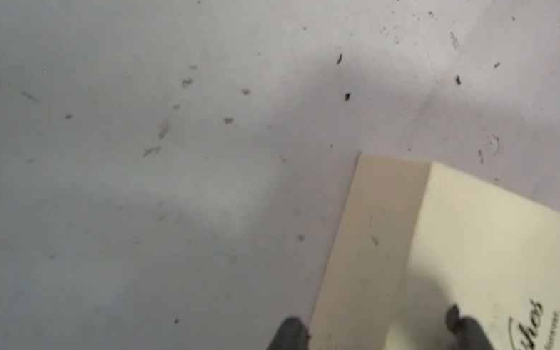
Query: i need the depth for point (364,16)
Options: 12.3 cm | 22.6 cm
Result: 12.3 cm
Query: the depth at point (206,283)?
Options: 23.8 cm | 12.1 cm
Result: 12.1 cm
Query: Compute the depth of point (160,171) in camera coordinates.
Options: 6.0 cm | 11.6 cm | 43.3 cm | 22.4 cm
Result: 11.6 cm
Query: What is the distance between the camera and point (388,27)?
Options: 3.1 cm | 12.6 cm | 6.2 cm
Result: 12.6 cm
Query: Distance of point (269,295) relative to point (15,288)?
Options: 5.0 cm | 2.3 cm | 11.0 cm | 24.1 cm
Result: 5.0 cm
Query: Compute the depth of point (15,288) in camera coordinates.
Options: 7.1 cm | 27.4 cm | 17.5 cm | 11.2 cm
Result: 11.2 cm
